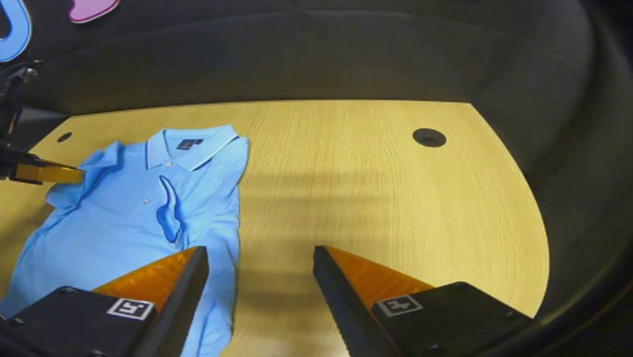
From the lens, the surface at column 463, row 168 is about 35 centimeters away.
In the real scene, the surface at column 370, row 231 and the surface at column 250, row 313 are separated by 17 centimeters, point to point.
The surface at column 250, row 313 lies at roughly 21 centimeters from the camera.
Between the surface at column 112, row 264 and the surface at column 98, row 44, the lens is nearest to the surface at column 112, row 264.
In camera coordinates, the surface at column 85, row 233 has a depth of 24 centimeters.
